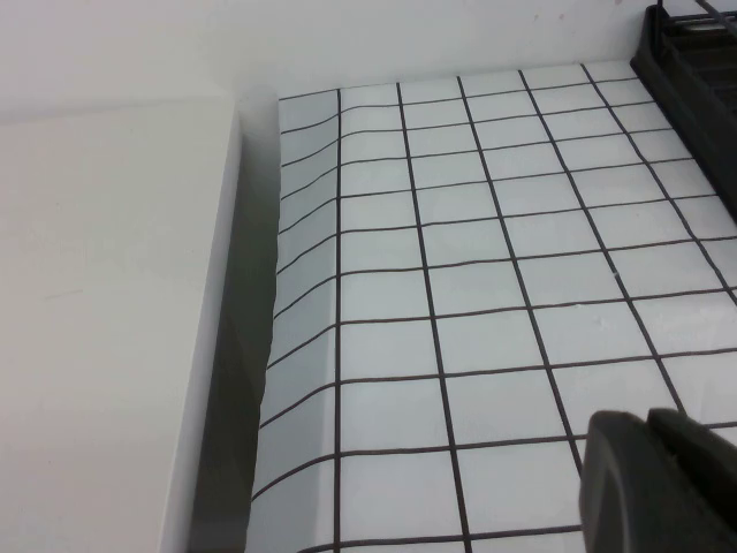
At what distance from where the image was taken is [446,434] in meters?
0.279

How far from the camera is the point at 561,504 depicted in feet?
0.828

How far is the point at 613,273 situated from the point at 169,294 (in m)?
0.223

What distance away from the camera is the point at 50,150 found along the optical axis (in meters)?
0.493

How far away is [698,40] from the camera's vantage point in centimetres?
48.8

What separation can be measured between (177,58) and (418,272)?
27.3 cm

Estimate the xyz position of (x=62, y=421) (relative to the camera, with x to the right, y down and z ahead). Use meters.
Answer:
(-0.132, 0.059, 0.303)

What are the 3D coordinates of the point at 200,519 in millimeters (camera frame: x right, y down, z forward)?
(-77, 106, 318)

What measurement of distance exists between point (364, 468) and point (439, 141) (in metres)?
0.253

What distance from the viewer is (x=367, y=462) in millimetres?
273

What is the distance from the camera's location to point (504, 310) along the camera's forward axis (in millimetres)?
331

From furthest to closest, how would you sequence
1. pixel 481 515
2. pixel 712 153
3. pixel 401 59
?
pixel 401 59, pixel 712 153, pixel 481 515

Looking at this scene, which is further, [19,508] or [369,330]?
[369,330]

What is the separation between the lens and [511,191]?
40.5 cm

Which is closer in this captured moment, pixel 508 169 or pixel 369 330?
pixel 369 330

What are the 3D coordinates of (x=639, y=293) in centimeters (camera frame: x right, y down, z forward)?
(12.6, 0.5, 33.2)

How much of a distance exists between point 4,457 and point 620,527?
27.2 cm

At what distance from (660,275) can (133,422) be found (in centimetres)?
25.1

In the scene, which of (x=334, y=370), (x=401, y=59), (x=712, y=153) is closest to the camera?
(x=334, y=370)

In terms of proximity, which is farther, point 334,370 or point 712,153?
point 712,153

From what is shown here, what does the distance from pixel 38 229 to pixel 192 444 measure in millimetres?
197

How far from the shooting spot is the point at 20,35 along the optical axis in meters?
0.492

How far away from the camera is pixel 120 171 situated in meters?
0.462
